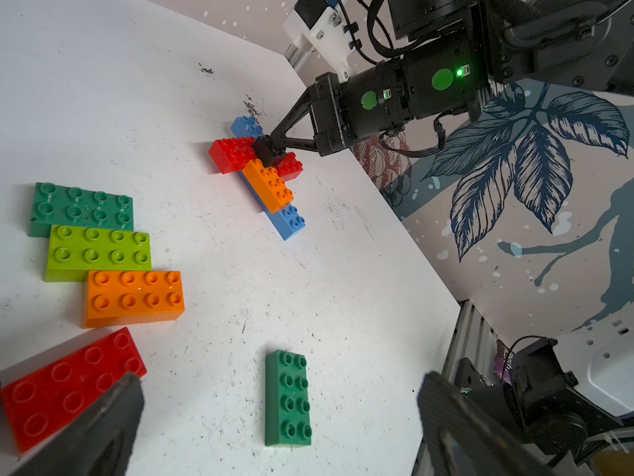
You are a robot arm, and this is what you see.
The distance from the fingertips to the dark green brick near x=288, y=432 is 16.4 centimetres.
Distance from the claw tips to the lime brick near x=83, y=249 is estimated at 17.5 centimetres.
